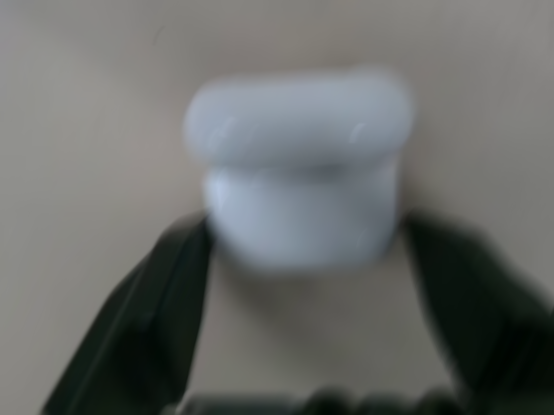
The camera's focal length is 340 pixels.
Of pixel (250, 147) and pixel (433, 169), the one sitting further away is pixel (433, 169).
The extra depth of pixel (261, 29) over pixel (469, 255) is 0.020m.
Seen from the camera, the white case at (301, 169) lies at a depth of 0.074m.
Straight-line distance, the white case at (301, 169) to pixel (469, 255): 0.040m.
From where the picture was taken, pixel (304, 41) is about 0.090m away.
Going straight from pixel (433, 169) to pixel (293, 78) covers 0.048m.
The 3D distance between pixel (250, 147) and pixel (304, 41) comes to 0.041m.
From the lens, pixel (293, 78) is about 0.071m away.
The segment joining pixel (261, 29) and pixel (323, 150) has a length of 0.044m.
